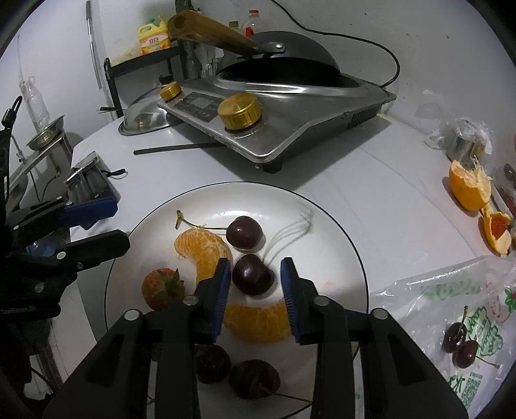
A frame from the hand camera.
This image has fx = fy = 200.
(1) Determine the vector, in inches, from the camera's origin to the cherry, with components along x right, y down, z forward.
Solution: (0.0, 1.6, 4.9)
